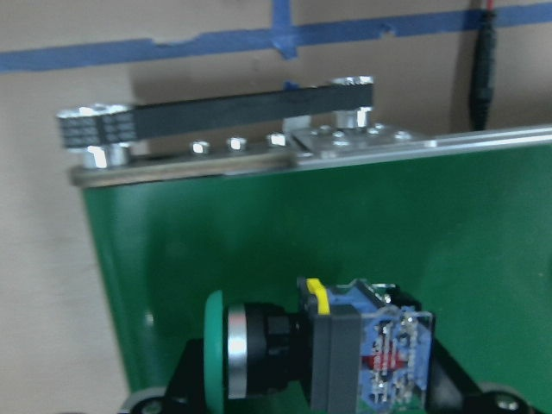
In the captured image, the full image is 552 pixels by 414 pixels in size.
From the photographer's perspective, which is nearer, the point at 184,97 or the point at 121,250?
the point at 121,250

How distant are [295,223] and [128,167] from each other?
64mm

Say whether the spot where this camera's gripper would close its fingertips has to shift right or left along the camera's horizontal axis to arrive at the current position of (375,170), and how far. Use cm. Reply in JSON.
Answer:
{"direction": "right", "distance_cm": 2.4}

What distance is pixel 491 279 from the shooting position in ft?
0.57

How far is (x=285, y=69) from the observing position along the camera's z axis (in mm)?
203

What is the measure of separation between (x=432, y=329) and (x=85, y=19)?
19.6 cm

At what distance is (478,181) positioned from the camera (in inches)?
6.18

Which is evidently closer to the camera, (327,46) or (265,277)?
(265,277)

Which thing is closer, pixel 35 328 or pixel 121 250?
pixel 121 250

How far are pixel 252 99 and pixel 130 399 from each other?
0.11 metres

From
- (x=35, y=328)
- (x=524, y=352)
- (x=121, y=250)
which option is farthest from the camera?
(x=35, y=328)

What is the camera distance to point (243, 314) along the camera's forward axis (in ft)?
0.43

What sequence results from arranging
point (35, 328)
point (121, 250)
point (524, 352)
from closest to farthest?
point (121, 250)
point (524, 352)
point (35, 328)

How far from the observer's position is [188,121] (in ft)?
0.47

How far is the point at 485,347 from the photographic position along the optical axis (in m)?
0.18

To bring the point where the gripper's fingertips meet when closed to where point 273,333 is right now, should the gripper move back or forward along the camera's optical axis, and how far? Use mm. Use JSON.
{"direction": "back", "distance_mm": 31}

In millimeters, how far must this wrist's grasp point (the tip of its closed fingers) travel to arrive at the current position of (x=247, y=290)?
35

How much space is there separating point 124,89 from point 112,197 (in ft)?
0.26

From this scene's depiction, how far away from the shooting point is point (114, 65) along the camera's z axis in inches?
7.57

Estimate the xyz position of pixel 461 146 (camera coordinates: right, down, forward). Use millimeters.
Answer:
(70, -24, 153)

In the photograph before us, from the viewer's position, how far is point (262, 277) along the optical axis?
159 millimetres

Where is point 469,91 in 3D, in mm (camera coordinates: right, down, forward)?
(105, -64, 218)

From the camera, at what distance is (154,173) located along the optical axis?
0.462 ft

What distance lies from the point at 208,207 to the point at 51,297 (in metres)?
0.14

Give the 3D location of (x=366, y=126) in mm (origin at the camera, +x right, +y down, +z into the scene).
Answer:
(38, -36, 175)

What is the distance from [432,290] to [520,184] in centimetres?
5.6

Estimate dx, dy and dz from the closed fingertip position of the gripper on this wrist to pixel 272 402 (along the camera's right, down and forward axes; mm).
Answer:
(-15, 25, 10)
